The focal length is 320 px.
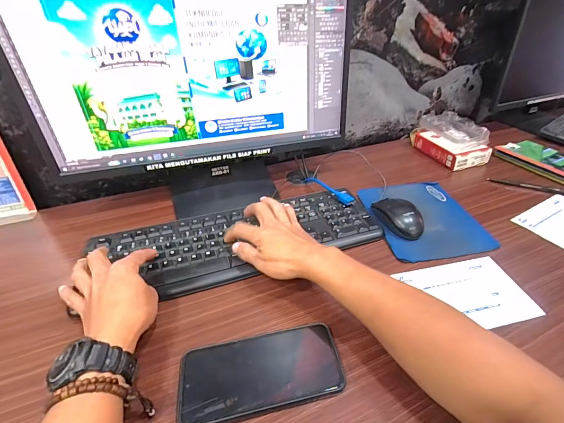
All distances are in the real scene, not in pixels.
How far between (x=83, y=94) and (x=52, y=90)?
0.036 meters

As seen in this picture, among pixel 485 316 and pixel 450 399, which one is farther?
pixel 485 316

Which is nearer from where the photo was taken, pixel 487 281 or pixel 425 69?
pixel 487 281

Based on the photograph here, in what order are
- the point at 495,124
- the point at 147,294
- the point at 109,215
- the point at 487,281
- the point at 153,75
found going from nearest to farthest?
the point at 147,294 → the point at 487,281 → the point at 153,75 → the point at 109,215 → the point at 495,124

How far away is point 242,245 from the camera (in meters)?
0.439

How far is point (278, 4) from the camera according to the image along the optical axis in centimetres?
49.8

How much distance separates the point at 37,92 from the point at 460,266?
64.3cm

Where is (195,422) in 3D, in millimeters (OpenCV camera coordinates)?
(-79, 197, 311)

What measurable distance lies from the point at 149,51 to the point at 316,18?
10.33 inches

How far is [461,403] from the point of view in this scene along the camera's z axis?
0.819 ft

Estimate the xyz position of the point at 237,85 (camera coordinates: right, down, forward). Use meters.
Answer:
(-0.072, -0.208, 0.545)

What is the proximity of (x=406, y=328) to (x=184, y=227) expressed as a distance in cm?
37.2

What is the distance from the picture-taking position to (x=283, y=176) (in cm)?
69.1

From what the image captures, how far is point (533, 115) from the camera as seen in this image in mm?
933

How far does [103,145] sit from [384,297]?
0.479 metres

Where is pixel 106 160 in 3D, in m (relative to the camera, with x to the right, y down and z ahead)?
(-0.278, -0.082, 0.550)

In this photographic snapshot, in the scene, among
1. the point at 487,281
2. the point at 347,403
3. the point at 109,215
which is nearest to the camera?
the point at 347,403

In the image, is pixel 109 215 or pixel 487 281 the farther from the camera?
pixel 109 215

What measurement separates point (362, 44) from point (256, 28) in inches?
11.91

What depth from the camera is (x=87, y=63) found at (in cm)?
47.7

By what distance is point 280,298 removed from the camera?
1.421 ft

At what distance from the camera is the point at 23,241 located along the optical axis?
0.583m

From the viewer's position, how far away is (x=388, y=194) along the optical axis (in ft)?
1.993
